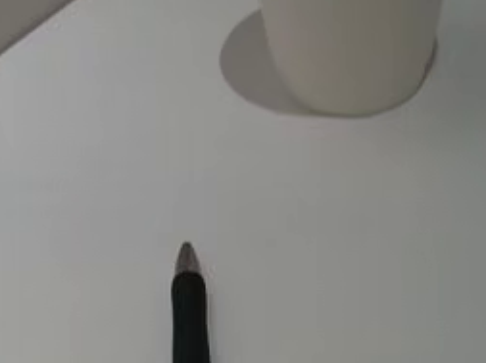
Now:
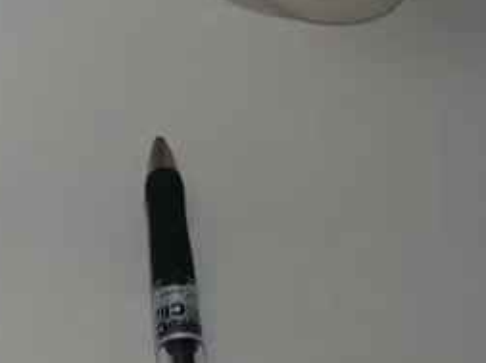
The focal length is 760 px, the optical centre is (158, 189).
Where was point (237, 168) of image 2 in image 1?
[270, 264]
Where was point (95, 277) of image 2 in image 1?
out of view
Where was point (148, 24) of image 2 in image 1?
[187, 137]
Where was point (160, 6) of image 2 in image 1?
[197, 120]
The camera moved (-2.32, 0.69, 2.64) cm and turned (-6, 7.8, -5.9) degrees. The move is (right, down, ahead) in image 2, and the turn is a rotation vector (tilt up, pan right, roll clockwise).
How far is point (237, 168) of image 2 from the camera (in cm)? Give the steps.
Same point in image 1: (270, 264)
Lens distortion: small
Without the rotation = (270, 264) rotated by (6, -7.8, 5.9) degrees = (161, 189)
Parallax in x = 161 - 237 = -76 px
Pixels from centre = 161 - 158 = 3 px
Depth = (focal length * move right - pixels from centre * move ahead) / parallax = (760 * (-2.32) - 3 * 2.64) / (-76) = (-1763.2 - 7.92) / (-76) = -1771.12 / (-76) = 23.3 cm
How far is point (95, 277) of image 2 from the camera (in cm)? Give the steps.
Same point in image 1: out of view, so can't triangulate
Depth ~ 20.9 cm
